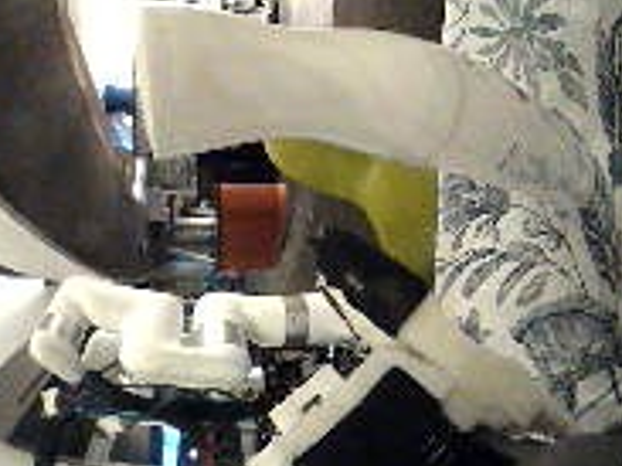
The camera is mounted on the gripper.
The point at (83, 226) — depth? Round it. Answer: Roughly 81 in from the viewpoint.
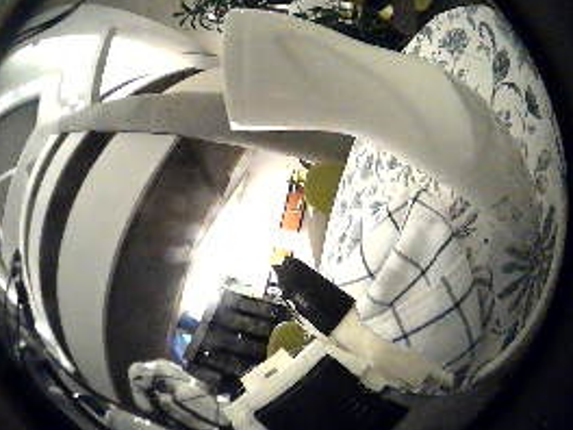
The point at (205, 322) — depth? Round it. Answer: Roughly 112 in from the viewpoint.
